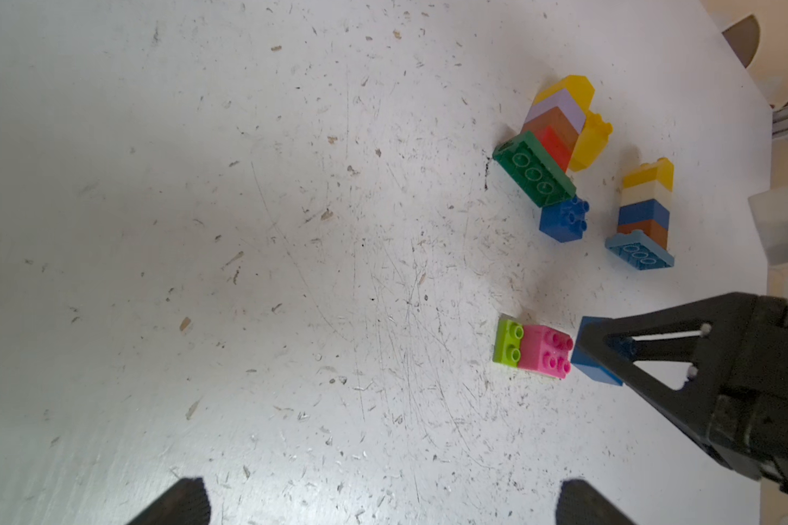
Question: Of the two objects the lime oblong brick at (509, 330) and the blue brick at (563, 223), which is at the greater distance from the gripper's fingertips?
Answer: The blue brick.

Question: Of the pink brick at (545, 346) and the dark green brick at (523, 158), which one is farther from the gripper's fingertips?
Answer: The dark green brick.

